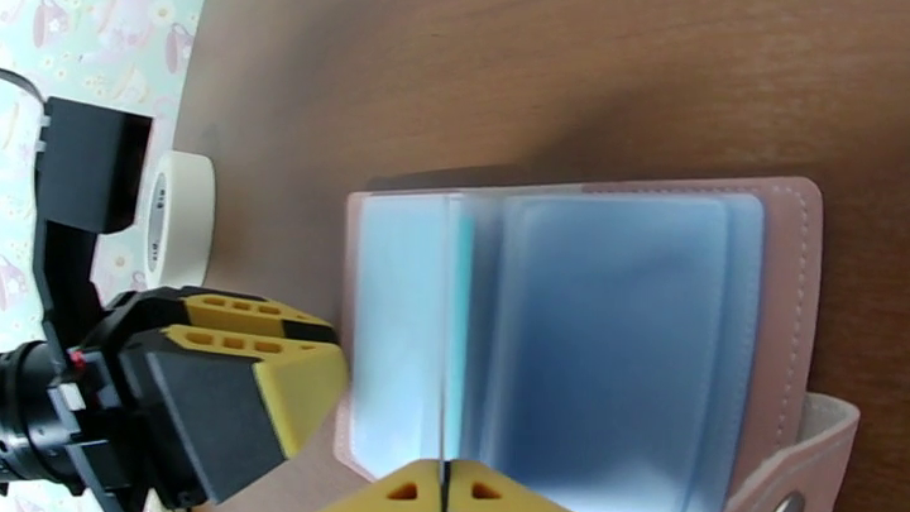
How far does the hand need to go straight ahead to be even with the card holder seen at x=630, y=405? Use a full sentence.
In the pointing direction, the distance still to close between the jaws and the card holder seen at x=630, y=405 is 0.009 m.
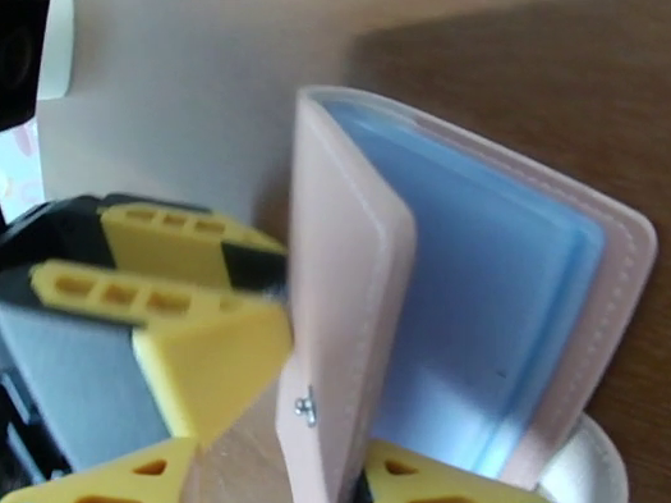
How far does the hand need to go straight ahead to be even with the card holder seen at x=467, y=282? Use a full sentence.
In the pointing direction, the distance still to close between the jaws and the card holder seen at x=467, y=282 is 0.018 m.
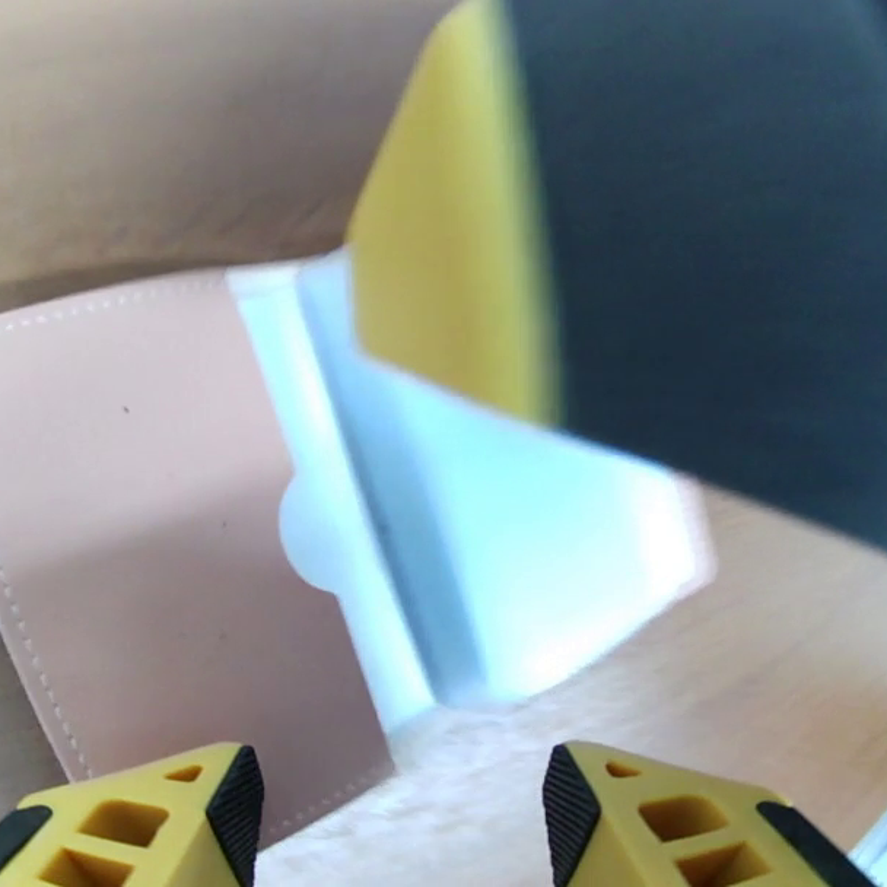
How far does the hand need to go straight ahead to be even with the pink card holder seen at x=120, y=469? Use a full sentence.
In the pointing direction, the distance still to close between the jaws and the pink card holder seen at x=120, y=469 is 0.036 m.
